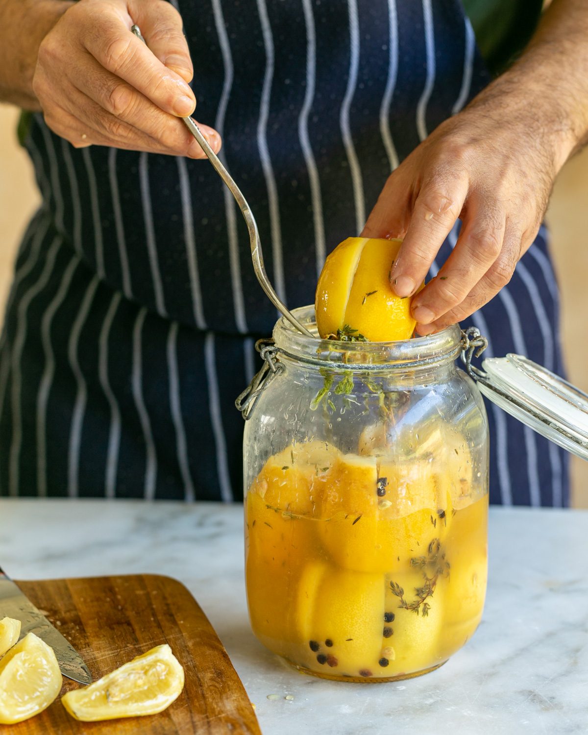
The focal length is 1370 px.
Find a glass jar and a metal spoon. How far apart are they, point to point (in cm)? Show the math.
Glass jar: pixel (364, 503), depth ≈ 72.5 cm
Metal spoon: pixel (245, 214), depth ≈ 75.8 cm
Difference in the image plane ≈ 16.9 cm
Depth difference = 75.8 − 72.5 = 3.3 cm
Straight-line distance = √(difference in the image plane² + depth difference²) = √(16.9² + 3.3²) = 17.2 cm
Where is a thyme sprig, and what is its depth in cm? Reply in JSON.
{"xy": [430, 577], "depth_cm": 74.2}
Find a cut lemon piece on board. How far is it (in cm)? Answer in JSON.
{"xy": [130, 689], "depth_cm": 71.8}
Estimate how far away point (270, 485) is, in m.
0.75
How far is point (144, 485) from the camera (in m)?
1.11
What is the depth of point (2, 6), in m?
0.94
